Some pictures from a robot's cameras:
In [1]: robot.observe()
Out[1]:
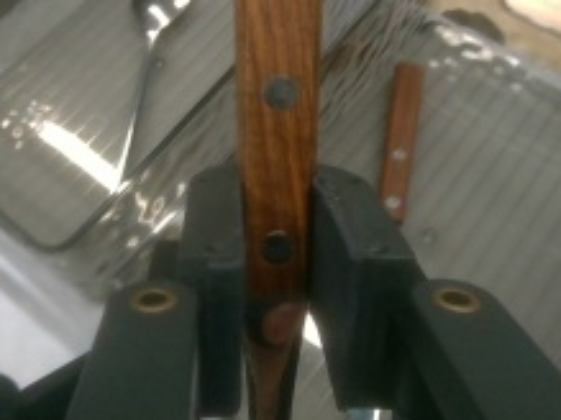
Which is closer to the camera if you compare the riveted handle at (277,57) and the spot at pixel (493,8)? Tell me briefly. The riveted handle at (277,57) is nearer.
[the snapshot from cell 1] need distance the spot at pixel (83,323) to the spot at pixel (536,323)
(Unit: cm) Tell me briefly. I get 21.0 centimeters.
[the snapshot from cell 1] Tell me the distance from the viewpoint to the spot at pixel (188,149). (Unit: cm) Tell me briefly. Somewhere near 23.2 centimeters.
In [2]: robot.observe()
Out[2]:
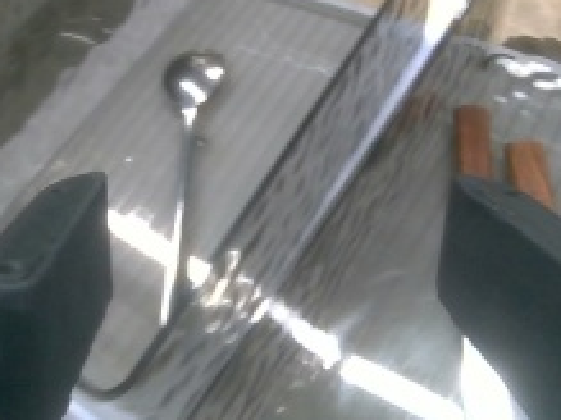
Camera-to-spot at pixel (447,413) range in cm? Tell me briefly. Its depth is about 22.8 centimeters.
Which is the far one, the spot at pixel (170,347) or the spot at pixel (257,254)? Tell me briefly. The more distant is the spot at pixel (257,254).
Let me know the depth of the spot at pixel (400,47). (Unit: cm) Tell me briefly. Maybe 28.5 centimeters.
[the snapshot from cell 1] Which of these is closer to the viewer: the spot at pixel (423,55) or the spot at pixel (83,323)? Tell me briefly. Closer: the spot at pixel (83,323)
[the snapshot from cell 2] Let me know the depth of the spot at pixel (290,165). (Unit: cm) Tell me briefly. The spot at pixel (290,165) sits about 20.7 centimeters away.
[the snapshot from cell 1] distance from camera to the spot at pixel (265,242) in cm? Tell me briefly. It's 8.5 centimeters away.
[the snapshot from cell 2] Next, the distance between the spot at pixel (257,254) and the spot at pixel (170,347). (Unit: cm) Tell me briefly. Around 5.4 centimeters, point to point.
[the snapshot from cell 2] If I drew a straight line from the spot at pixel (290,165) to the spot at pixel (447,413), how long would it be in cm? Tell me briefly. My estimate is 11.5 centimeters.
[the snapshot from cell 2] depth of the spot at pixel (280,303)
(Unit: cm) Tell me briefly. Its depth is about 18.5 centimeters.
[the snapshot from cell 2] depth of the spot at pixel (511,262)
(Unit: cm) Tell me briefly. Maybe 8.3 centimeters.
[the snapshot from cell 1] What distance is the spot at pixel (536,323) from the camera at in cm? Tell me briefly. Roughly 27.2 centimeters.
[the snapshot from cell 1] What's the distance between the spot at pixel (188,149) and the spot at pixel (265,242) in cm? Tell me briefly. Looks like 15.4 centimeters.
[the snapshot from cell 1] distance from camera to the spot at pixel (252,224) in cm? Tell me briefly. 8.4 centimeters, roughly.
